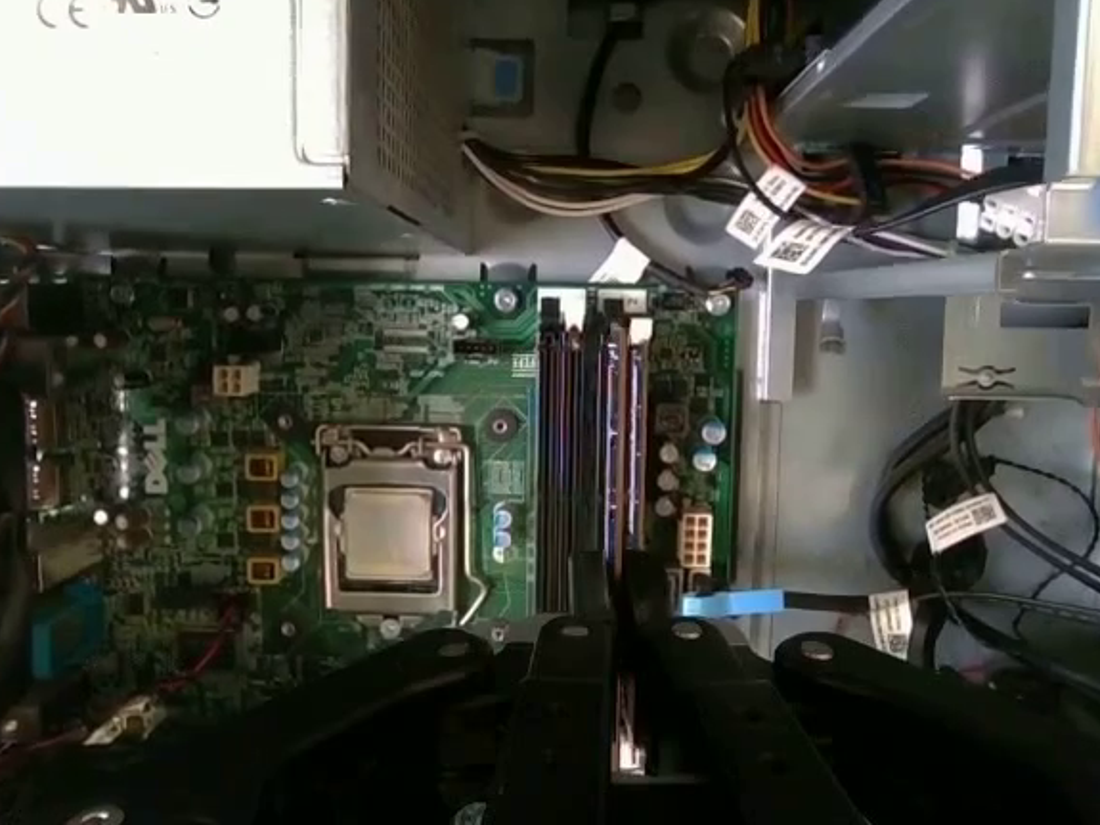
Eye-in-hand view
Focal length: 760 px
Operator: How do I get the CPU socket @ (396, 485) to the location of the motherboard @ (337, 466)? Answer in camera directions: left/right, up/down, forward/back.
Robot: 0.020 m left, 0.007 m up, 0.000 m back
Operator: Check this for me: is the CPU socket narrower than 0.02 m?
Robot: No
